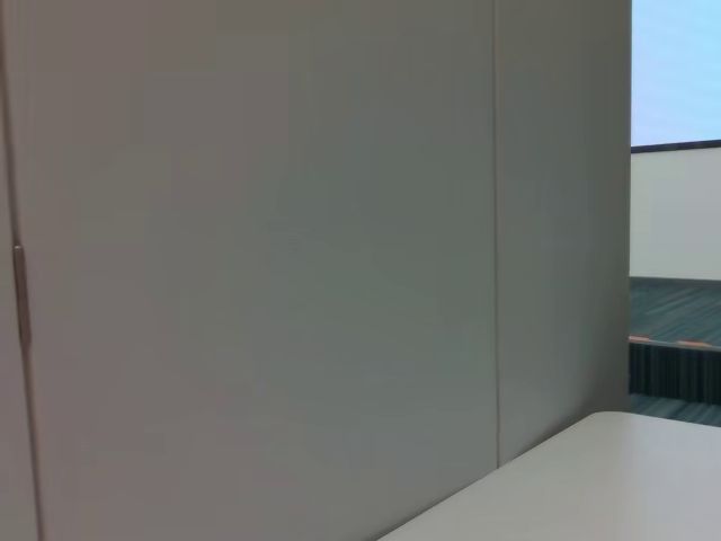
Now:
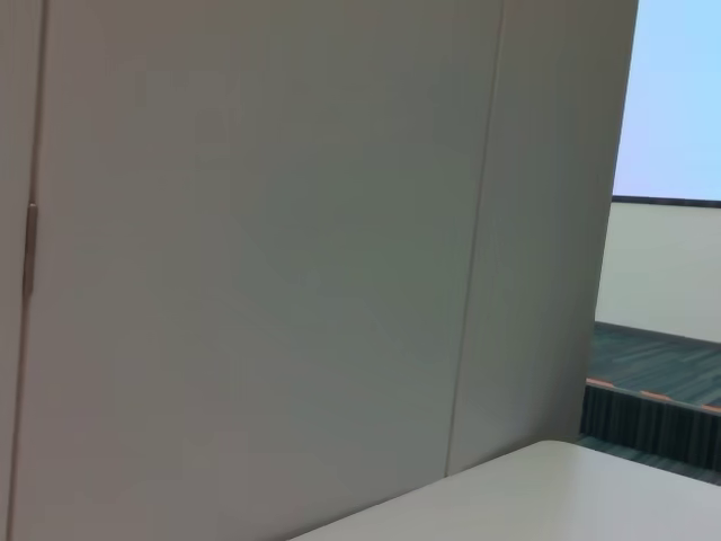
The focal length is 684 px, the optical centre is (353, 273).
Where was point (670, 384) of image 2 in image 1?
[708, 330]
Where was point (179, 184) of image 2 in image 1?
[175, 201]
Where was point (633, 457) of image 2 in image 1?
[678, 408]
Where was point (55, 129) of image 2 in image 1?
[30, 160]
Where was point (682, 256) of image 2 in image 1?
[702, 198]
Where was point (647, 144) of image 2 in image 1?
[652, 89]
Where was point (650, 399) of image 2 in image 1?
[689, 348]
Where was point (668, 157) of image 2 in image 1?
[676, 99]
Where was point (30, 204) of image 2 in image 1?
[15, 246]
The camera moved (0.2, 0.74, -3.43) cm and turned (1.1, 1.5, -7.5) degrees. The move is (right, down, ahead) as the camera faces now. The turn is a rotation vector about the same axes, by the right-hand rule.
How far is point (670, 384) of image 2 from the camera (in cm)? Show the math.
Match in image 1: (708, 330)
Lens distortion: small
With the camera's turn undone = (708, 330) rotated by (-1.1, -1.5, 7.5) degrees = (675, 387)
Parallax in x = 675 - 670 = 5 px, too small to triangulate
Depth ≈ 334.4 cm
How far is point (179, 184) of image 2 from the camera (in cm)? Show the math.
Match in image 1: (175, 201)
Lens distortion: small
With the camera's turn undone = (175, 201) rotated by (-1.1, -1.5, 7.5) degrees = (166, 190)
Parallax in x = 166 - 179 = -13 px
Pixels from centre = 166 - 353 = -187 px
Depth = (focal length · move right - pixels from centre · move ahead) / parallax = (684 · 0.2 - (-187) · (-3.43)) / (-13) = (136.8 - 641.41) / (-13) = -504.61 / (-13) = 38.8 cm
